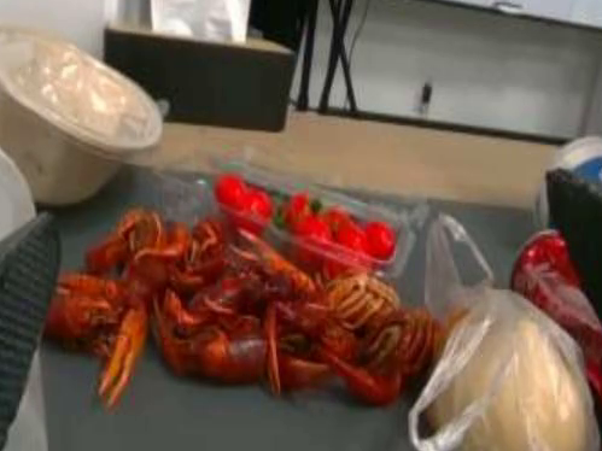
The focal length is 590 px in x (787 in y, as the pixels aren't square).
Which is further off, pixel (224, 132) or pixel (82, 228)?

pixel (224, 132)

What's the z-distance of pixel (76, 214) from the camera? Round it.

18 in

Is pixel (92, 321) nearer to the camera than pixel (393, 308), or the other way round?

pixel (92, 321)

Tell me the distance from the camera to pixel (164, 167). Round it.

23 in

How far do you reckon pixel (393, 308) is from pixel (82, 228)? Round it.

9 in

What's the straight distance from pixel (92, 321) over to pixel (257, 306)? Round it.

4 in

